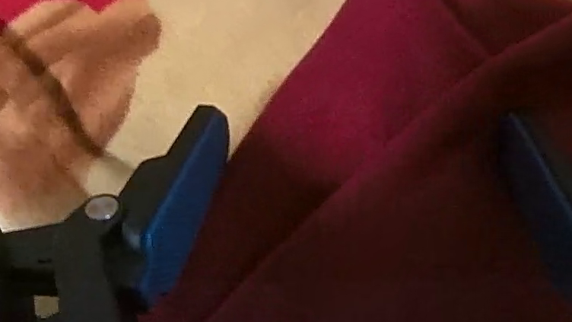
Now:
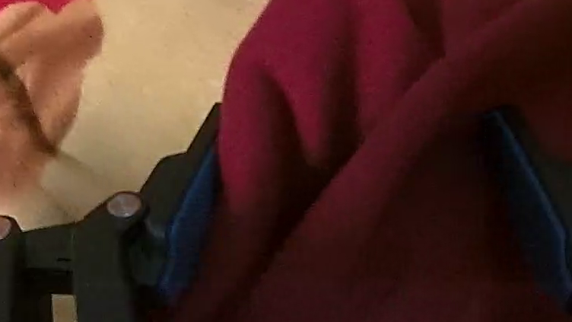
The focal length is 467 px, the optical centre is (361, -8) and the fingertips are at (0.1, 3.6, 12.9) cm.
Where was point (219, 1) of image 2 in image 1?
[289, 3]
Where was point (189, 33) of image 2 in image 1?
[257, 34]
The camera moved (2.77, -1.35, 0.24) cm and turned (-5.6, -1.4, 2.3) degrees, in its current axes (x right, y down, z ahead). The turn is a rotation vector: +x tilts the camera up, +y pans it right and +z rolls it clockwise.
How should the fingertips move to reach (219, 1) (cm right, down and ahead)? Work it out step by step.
Match in image 1: (289, 3)
Lens distortion: small
Without the rotation = (289, 3) rotated by (5.6, 1.4, -2.3) degrees = (300, -40)
Parallax in x = 300 − 219 = 81 px
Pixels from centre = 300 − 361 = -61 px
Depth = (focal length × move right − pixels from centre × move ahead) ÷ parallax = (467 × 2.77 − (-61) × 0.24) ÷ 81 = (1293.59 − (-14.64)) ÷ 81 = 1308.23 ÷ 81 = 16.2 cm
Right of the camera = (x − centre x) × depth ÷ focal length = (219 − 361) × 16.2 ÷ 467 = -4.9 cm
Down from the camera = (y − centre y) × depth ÷ focal length = (1 − (-8)) × 16.2 ÷ 467 = 0.3 cm
Offset = (right, down, depth) − fingertips = (-4.9, 0.3, 16.2) − (0.1, 3.6, 12.9) = (-5.0, -3.3, 3.3) cm
Between the fingers? no
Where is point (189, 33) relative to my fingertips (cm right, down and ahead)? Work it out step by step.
Match in image 1: (257, 34)
Lens distortion: too large to triangulate
Depth ≈ 14.9 cm
Right of the camera ≈ -5.8 cm
Down from the camera ≈ 1.4 cm
Offset = (right, down, depth) − fingertips = (-5.8, 1.4, 14.9) − (0.1, 3.6, 12.9) = (-5.9, -2.2, 2.0) cm
Between the fingers? no
